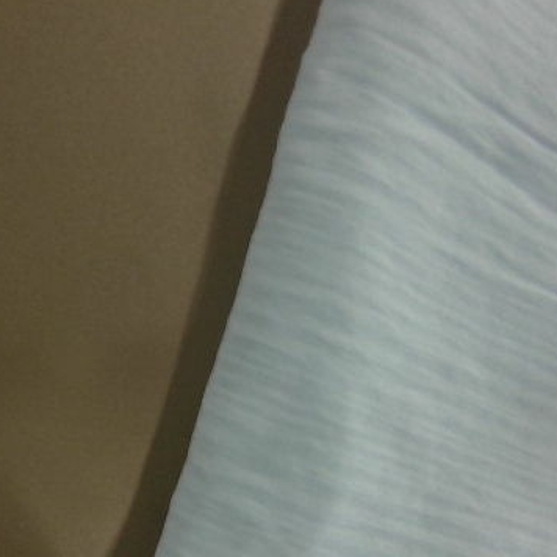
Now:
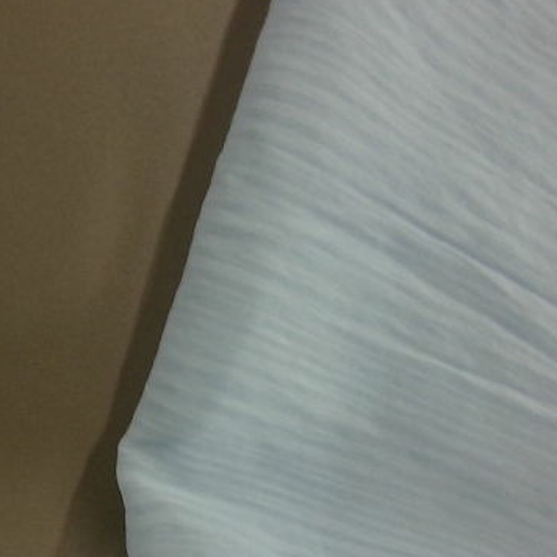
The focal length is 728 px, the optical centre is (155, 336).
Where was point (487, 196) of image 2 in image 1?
out of view
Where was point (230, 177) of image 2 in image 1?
[322, 69]
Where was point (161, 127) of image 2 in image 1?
[242, 9]
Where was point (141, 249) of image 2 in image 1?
[218, 155]
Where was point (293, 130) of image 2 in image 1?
[394, 14]
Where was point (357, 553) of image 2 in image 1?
[460, 509]
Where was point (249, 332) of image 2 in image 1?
[344, 252]
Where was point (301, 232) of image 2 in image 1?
[402, 135]
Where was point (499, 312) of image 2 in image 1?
out of view
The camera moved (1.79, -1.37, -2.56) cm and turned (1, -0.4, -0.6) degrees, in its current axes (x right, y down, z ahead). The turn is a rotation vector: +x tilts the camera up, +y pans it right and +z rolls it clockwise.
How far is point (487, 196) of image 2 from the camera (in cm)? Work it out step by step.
Same point in image 1: out of view, so can't triangulate
Depth by eye ≈ 19.8 cm
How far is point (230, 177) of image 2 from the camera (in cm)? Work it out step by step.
Same point in image 1: (322, 69)
Lens distortion: small
Corrected for the turn = (322, 69) rotated by (-1, 0.4, 0.6) degrees = (329, 85)
Disparity in x = 329 − 230 = 99 px
Pixels from centre = 329 − 155 = 174 px
Depth = (focal length × move right − pixels from centre × move ahead) / disparity = (728 × 1.79 − 174 × (-2.56)) / 99 = (1303.12 − (-445.44)) / 99 = 1748.56 / 99 = 17.7 cm
